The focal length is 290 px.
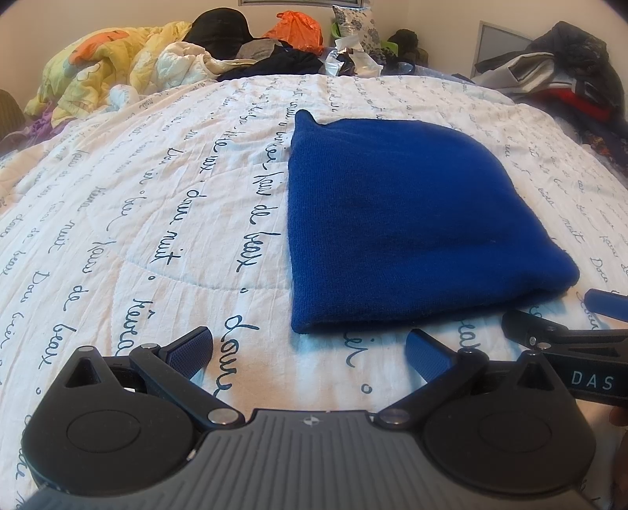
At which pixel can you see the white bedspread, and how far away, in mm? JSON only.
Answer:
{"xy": [156, 219], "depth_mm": 220}

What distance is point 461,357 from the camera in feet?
0.28

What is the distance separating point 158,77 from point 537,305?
939 mm

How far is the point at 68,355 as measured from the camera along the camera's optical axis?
5.06 inches

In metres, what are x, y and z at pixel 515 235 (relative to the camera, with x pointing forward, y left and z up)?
(0.172, -0.148, 0.020)

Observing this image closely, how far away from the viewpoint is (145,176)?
27.3 centimetres

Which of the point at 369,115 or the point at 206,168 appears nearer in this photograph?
the point at 206,168

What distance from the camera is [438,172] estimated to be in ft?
0.71

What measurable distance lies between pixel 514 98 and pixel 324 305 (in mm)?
1865

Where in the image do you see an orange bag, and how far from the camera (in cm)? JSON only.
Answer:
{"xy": [294, 29], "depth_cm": 119.5}

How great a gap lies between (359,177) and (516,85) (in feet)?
5.62

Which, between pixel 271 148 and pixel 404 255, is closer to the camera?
pixel 404 255

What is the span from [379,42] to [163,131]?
2523 millimetres

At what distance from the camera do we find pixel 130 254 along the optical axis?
0.19 metres

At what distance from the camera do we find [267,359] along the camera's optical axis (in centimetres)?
14.1

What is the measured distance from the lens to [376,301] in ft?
0.47

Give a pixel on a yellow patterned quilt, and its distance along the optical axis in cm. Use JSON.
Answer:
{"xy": [98, 74], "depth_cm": 55.0}

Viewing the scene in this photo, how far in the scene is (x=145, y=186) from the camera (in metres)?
0.26

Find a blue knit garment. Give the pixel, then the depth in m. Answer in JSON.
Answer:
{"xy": [400, 223], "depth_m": 0.178}

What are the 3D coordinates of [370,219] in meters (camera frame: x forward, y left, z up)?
(0.180, -0.038, 0.027)

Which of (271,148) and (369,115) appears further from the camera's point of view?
(369,115)
